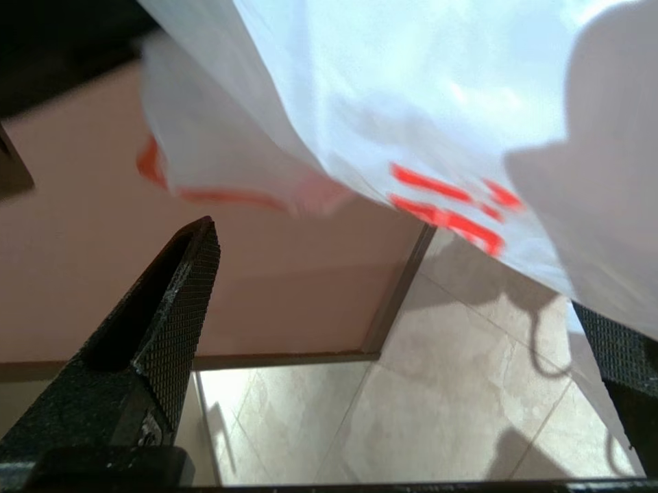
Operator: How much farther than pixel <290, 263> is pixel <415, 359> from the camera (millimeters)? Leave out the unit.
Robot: 134
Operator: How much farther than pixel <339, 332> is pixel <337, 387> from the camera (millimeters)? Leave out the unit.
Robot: 138
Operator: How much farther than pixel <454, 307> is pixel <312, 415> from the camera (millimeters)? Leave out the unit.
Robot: 230
